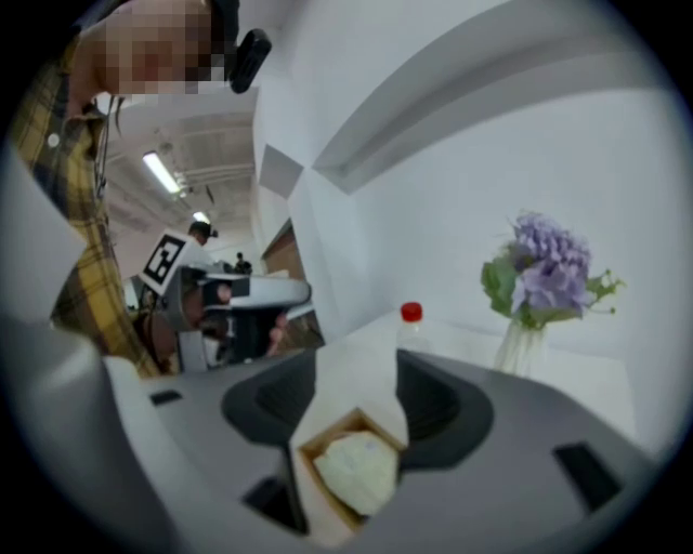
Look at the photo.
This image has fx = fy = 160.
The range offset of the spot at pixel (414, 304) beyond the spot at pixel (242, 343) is 63 millimetres.
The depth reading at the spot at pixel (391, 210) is 593 millimetres.
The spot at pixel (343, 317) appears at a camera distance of 768 millimetres.
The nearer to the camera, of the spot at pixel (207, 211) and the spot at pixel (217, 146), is the spot at pixel (217, 146).
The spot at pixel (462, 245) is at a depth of 407 millimetres.
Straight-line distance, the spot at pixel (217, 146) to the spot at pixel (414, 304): 3442 millimetres.
